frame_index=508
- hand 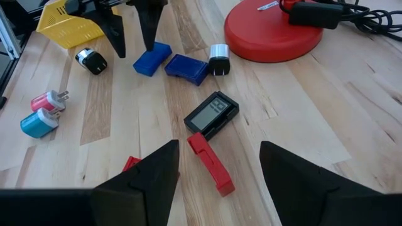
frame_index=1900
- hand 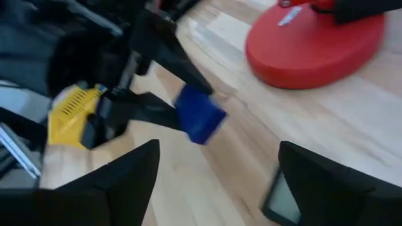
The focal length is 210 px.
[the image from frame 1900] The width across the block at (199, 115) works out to 4 centimeters.
